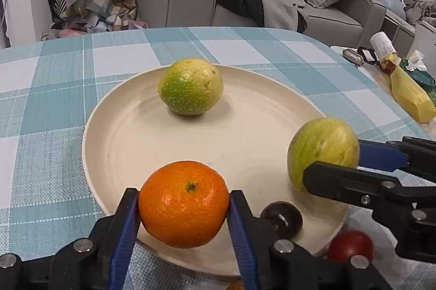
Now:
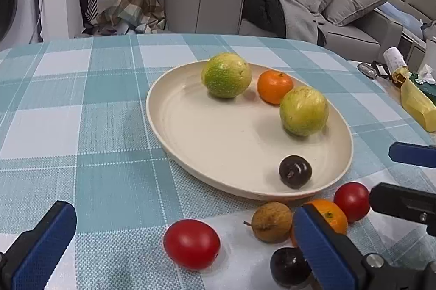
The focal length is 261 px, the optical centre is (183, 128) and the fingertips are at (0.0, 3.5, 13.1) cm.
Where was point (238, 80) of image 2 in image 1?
[204, 94]
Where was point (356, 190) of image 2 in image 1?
[355, 240]
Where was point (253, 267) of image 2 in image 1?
out of view
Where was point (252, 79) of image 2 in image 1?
[225, 87]
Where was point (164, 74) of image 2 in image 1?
[111, 91]
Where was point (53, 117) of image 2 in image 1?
out of view
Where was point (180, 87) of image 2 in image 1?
[134, 103]
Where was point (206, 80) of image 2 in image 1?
[164, 95]
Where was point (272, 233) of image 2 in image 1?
out of view
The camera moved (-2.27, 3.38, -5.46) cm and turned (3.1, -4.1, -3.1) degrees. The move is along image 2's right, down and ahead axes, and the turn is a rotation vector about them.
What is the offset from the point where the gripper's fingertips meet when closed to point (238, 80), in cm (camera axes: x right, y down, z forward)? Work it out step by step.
Same point in image 1: (204, 94)
Lens distortion: small
Corrected for the turn = (204, 94) rotated by (-3.1, 4.1, 3.1) degrees = (224, 110)
Shift in y = 110 - 80 = 30 px
Pixels from centre = 110 - 128 = -18 px
Depth = (focal length * move down - pixels from centre * move ahead) / shift = (261 * 3.38 - (-18) * (-5.46)) / 30 = (882.18 - 98.28) / 30 = 783.9 / 30 = 26.1 cm
Right of the camera ~ 5.7 cm
Down from the camera ~ -4.9 cm
From the fingertips = (right, down, depth) - fingertips = (5.7, -4.9, 26.1) - (0.0, 3.5, 13.1) = (5.7, -8.4, 13.0) cm
Between the fingers? no
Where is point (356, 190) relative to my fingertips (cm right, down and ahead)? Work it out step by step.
Same point in image 1: (355, 240)
Lens distortion: too large to triangulate
Estimated depth ~ 16.1 cm
Right of the camera ~ 13.0 cm
Down from the camera ~ 4.7 cm
From the fingertips = (right, down, depth) - fingertips = (13.0, 4.7, 16.1) - (0.0, 3.5, 13.1) = (13.0, 1.2, 3.0) cm
Between the fingers? no
